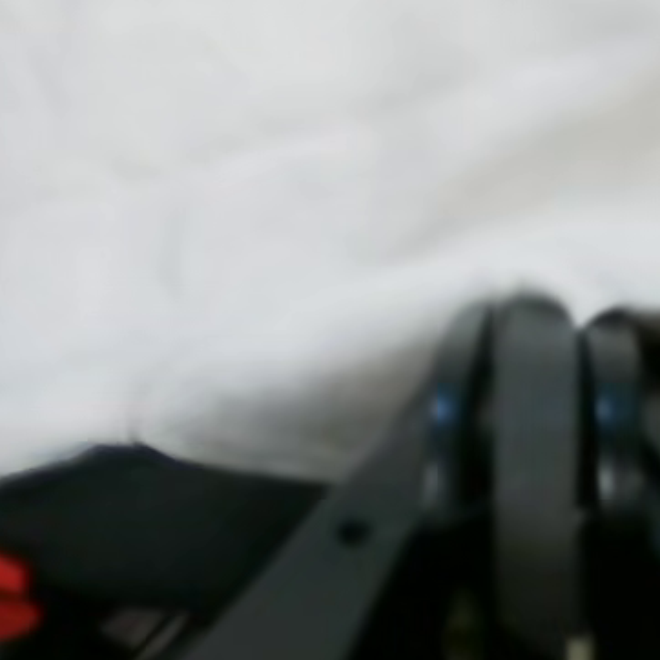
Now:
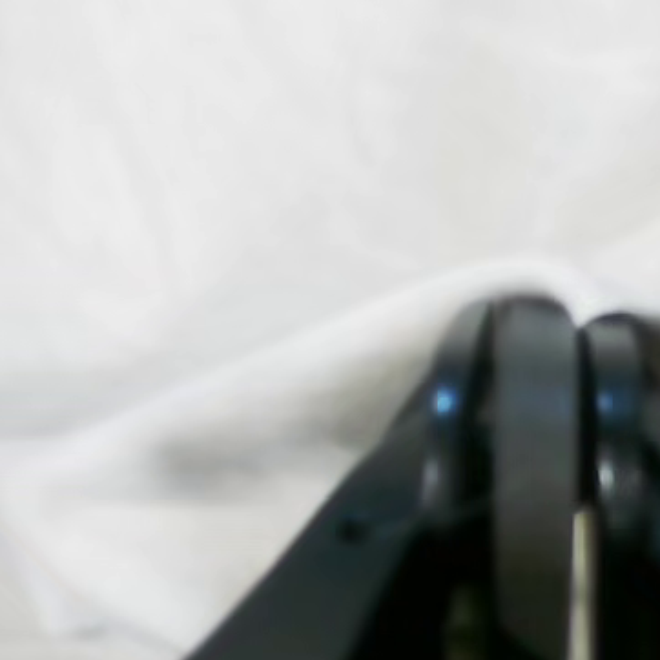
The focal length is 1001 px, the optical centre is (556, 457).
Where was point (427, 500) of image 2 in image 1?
on the gripper
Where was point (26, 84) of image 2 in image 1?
out of view
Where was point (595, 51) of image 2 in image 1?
out of view
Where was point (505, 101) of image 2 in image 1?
out of view
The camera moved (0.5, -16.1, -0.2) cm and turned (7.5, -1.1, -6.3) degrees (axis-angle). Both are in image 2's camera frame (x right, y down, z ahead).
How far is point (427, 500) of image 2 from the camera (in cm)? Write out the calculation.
Same point in image 1: it moves with the camera, so can't triangulate
Depth by eye ~ 8.8 cm
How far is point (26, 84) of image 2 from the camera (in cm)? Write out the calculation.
Same point in image 1: out of view, so can't triangulate
Depth by eye ~ 23.8 cm
